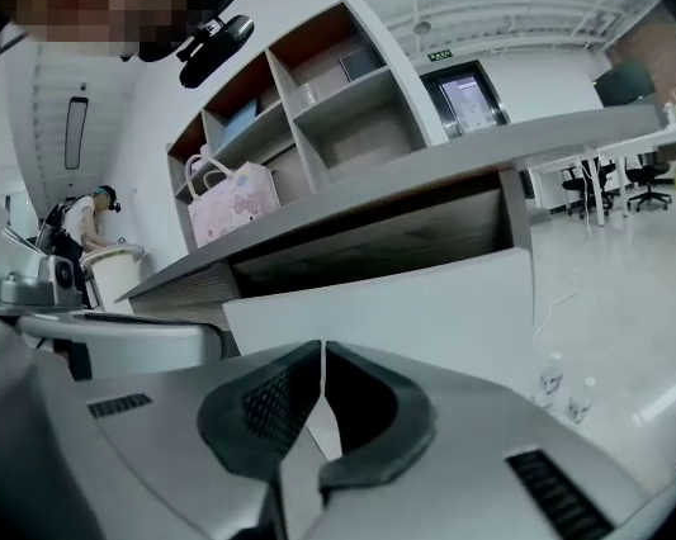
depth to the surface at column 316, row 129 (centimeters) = 42.5
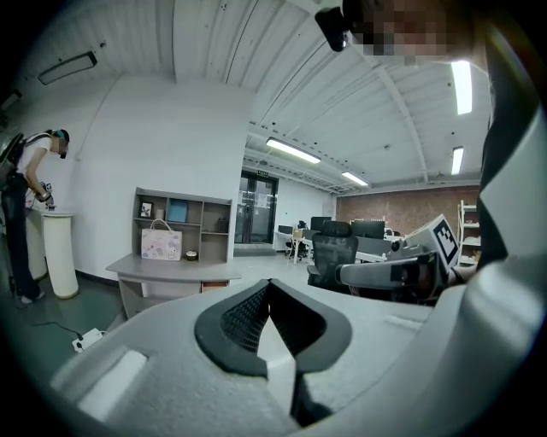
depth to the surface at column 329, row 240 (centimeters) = 126.9
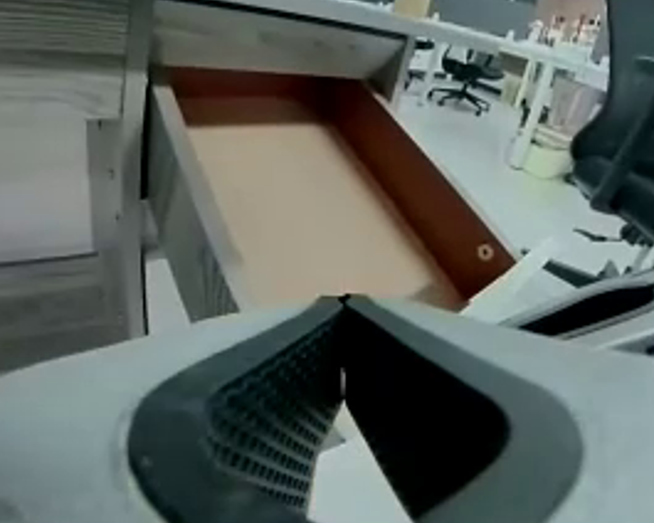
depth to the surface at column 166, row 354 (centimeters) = 9.0
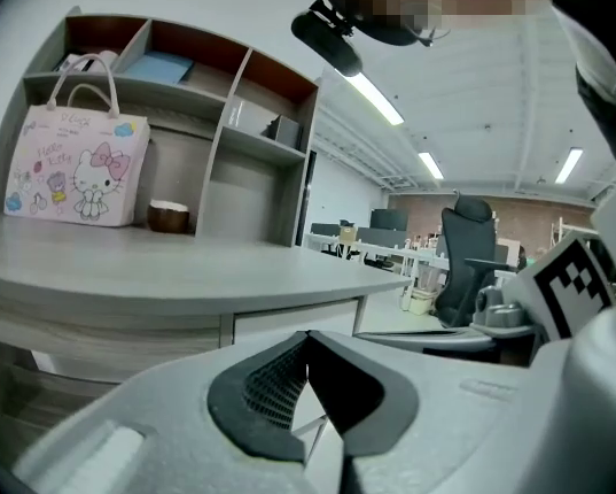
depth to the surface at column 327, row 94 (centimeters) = 204.4
